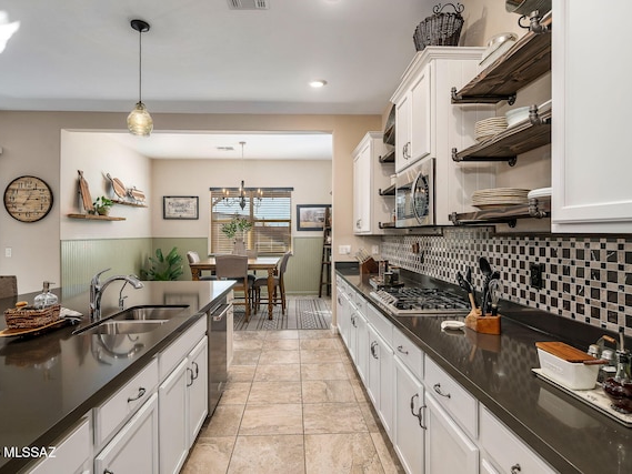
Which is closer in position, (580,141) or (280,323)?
(580,141)

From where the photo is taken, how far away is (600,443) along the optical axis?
2.47ft

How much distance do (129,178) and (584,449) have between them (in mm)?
7035

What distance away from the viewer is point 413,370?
160cm

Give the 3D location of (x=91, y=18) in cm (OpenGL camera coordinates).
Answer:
(-160, 156, -260)

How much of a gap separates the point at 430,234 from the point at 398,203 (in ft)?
1.69

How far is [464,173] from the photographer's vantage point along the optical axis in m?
2.03

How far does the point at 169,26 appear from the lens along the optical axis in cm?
269

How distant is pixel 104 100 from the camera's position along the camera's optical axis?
418cm

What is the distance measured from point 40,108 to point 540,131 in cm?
523

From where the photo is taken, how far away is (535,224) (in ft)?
5.56

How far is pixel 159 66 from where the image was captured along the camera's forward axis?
333 cm

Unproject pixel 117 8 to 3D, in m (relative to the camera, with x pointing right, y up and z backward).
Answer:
(-1.36, 1.56, -2.49)

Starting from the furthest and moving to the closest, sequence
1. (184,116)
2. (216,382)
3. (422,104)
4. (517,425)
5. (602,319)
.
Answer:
(184,116)
(216,382)
(422,104)
(602,319)
(517,425)

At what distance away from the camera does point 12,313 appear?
1.47 m

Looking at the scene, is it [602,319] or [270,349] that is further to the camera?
[270,349]

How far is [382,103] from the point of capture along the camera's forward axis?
425 centimetres

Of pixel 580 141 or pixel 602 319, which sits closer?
pixel 580 141

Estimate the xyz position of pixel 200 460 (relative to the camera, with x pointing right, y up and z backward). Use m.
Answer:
(-0.66, -1.28, -2.09)

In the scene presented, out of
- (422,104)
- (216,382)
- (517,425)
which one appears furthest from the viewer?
(216,382)

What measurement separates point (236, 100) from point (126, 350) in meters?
3.52

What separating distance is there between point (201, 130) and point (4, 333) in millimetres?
3523

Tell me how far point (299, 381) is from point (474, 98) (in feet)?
8.44
